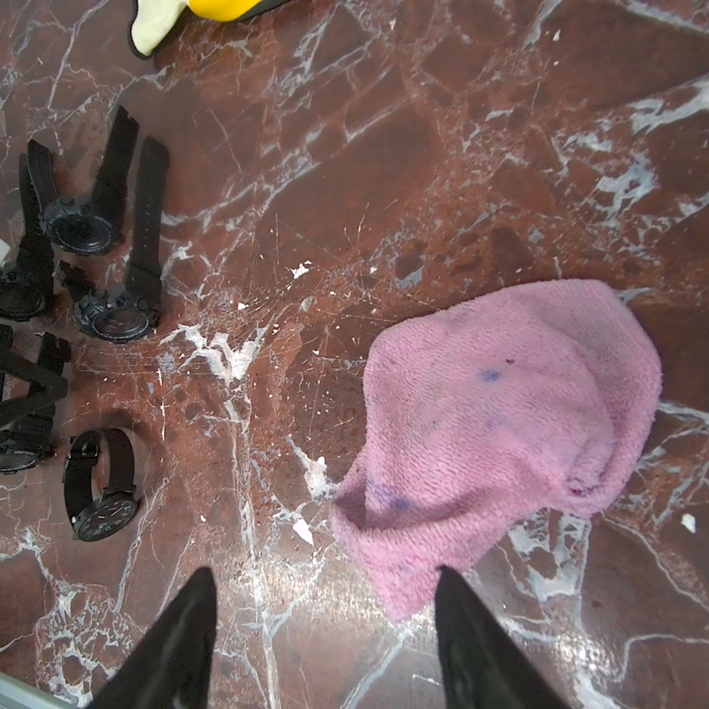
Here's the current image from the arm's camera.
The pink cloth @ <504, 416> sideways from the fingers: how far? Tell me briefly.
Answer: Something like 0.081 meters right.
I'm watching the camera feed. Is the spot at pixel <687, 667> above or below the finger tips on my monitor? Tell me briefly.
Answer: The spot at pixel <687, 667> appears below the finger tips in the shot.
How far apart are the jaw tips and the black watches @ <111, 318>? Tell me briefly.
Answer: Approximately 0.258 meters.
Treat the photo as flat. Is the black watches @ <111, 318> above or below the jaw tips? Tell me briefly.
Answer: The black watches @ <111, 318> appears above the jaw tips in the photo.
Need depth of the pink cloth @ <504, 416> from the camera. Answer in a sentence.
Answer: The depth is 0.181 meters.
